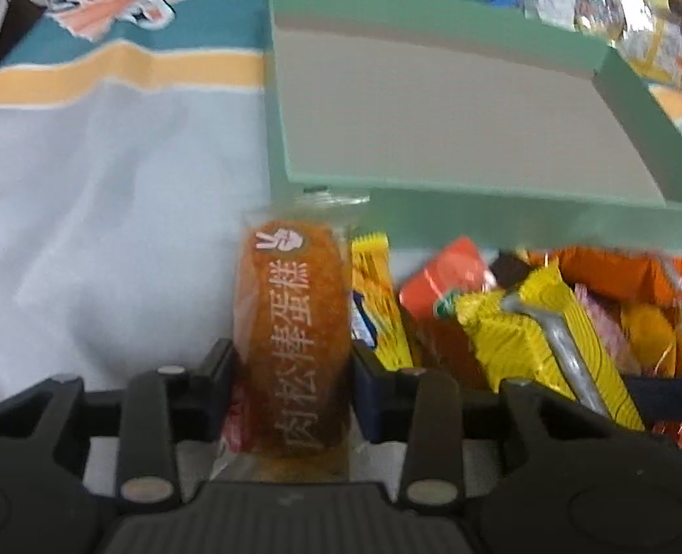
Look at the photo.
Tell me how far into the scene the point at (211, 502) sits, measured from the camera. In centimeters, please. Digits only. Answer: 5.7
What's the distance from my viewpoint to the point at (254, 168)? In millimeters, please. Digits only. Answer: 295
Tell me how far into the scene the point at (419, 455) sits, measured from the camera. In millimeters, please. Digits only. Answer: 75
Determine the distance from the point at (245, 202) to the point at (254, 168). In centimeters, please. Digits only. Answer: 2.8
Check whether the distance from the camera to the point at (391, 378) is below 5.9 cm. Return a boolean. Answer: false
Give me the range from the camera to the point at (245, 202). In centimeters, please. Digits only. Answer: 28.0
